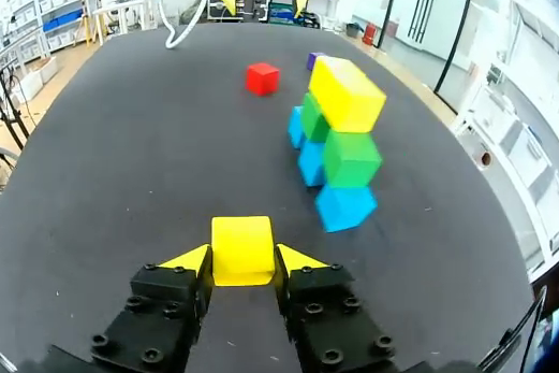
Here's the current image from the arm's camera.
How wide do my fingers need to spread to hold the red cube at 262,75? Give it in metres.
Answer: 0.039
Which of these two is further from the camera: the blue cube at 343,207, the red cube at 262,75?
Answer: red cube
How far is the yellow cube at 350,100 from where the picture was taken? Give it in metres.
Answer: 0.125
